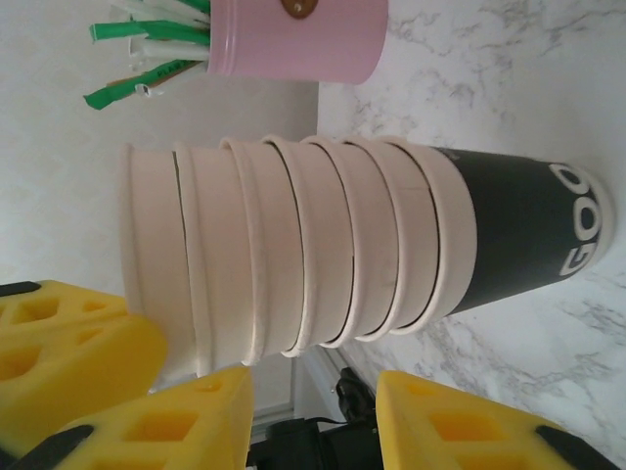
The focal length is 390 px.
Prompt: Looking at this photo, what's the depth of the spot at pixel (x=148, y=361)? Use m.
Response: Approximately 0.10 metres

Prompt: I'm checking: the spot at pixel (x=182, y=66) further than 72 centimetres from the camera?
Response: No

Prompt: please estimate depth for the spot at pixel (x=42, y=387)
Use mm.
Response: Approximately 81 millimetres

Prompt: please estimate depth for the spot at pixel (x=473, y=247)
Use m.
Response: Approximately 0.14 metres

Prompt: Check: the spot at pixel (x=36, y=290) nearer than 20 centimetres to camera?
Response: Yes

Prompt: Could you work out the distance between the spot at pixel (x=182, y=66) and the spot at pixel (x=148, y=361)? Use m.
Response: Approximately 0.31 metres

